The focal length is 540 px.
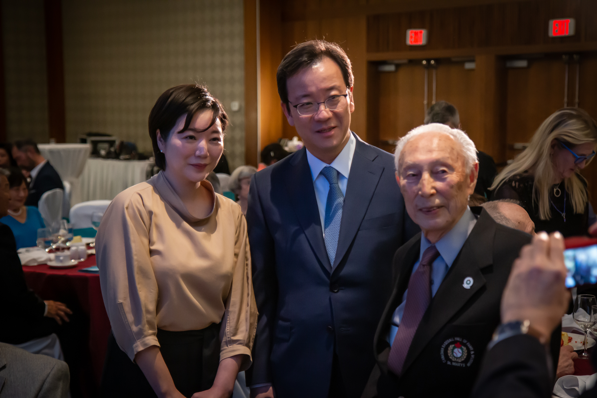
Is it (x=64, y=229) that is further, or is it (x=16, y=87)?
(x=16, y=87)

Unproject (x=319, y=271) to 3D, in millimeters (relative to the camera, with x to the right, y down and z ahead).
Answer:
(63, 216, 1588)

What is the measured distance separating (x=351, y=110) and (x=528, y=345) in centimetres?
105

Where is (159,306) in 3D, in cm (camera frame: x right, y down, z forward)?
(-42, 33, 164)

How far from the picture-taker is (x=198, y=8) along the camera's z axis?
9.06 meters

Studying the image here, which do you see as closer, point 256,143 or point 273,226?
point 273,226

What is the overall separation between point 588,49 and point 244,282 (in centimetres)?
584

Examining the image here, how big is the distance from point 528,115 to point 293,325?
5999mm

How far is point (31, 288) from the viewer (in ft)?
10.8

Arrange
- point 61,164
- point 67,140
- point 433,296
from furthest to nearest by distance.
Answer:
1. point 67,140
2. point 61,164
3. point 433,296

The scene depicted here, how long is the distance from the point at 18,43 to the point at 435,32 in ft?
26.2

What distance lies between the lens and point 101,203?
4.96 m

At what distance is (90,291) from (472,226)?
8.09 ft

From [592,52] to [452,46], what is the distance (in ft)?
5.20

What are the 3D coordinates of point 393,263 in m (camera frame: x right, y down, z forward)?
(0.27, 0.18, 1.52)

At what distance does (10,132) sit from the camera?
1037 cm

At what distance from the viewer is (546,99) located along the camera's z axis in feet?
21.4

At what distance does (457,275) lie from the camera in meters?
1.24

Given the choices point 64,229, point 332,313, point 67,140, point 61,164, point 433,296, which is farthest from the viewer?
point 67,140

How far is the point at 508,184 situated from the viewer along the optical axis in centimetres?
274

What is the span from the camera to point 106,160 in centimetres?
857

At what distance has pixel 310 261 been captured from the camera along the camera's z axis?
1.60 metres
